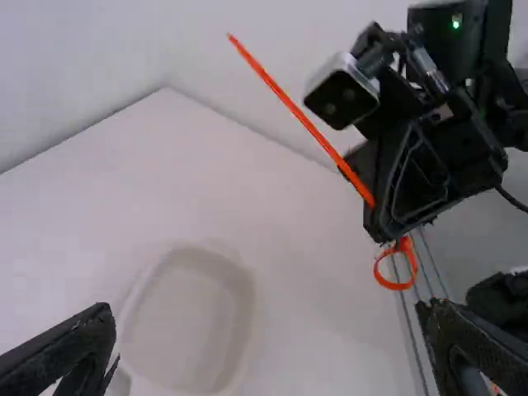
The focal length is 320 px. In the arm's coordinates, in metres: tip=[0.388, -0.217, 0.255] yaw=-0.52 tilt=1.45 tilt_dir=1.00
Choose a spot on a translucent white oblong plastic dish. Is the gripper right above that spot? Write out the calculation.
Translucent white oblong plastic dish: pixel (187, 326)
Spot straight below the gripper: below the image
Gap right in the image ~ 0.005 m
Gap up in the image ~ 0.181 m
Image right, in the arm's axes = (cos(yaw), sin(yaw)) = (cos(-0.52), sin(-0.52)) = (0.868, -0.497)
Image up, in the arm's axes = (-sin(yaw), cos(yaw)) = (0.497, 0.868)
Move = gap right * image right + gap up * image up = 0.005 * (0.868, -0.497) + 0.181 * (0.497, 0.868) = (0.094, 0.155) m
New position = tip + move = (0.388, -0.217) + (0.094, 0.155) = (0.482, -0.062) m
Length of the move = sqrt(0.094**2 + 0.155**2) = 0.181 m
Lined up (within 0.02 m)? 0.181 >= 0.02, so no
